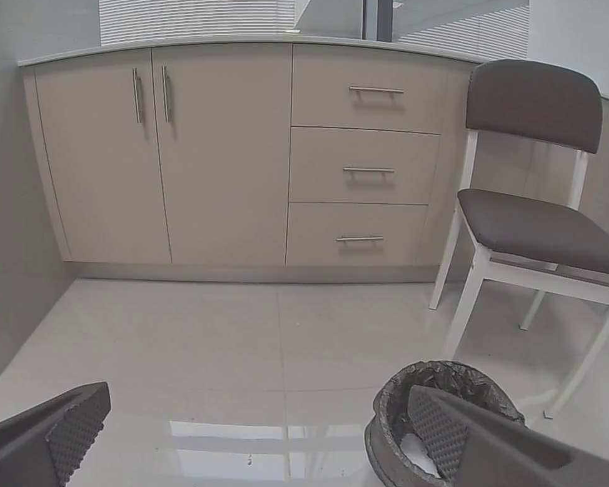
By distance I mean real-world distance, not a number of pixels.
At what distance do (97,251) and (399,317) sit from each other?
40.49 inches

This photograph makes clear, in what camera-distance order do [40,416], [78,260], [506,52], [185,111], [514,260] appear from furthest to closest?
[506,52] → [78,260] → [185,111] → [514,260] → [40,416]

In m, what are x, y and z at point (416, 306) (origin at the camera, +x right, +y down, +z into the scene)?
(0.390, 0.217, 1.103)

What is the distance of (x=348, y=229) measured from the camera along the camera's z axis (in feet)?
3.376

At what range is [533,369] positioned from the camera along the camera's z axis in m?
0.845

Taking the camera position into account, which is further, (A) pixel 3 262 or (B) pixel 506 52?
(B) pixel 506 52

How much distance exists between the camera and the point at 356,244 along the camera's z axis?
1061 millimetres

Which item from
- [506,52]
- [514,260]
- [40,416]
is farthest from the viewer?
[506,52]

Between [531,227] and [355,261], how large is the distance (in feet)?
1.900

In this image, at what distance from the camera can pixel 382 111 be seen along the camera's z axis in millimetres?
865

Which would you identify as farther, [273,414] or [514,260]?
[273,414]

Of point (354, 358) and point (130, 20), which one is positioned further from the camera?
point (130, 20)

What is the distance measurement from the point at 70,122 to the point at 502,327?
1509mm

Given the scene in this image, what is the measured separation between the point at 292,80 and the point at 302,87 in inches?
1.29

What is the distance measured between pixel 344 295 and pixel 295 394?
45.2 cm

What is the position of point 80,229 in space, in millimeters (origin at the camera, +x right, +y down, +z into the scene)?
(-730, -41, 902)

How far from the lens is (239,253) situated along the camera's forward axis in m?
1.022

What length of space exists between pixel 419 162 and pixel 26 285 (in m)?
1.245

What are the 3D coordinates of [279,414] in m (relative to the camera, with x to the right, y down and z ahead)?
(-0.049, 0.393, 0.694)

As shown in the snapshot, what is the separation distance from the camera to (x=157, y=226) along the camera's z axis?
0.939 metres

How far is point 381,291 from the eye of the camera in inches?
46.27

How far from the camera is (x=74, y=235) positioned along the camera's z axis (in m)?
0.908

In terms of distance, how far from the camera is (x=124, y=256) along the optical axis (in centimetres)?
97.2
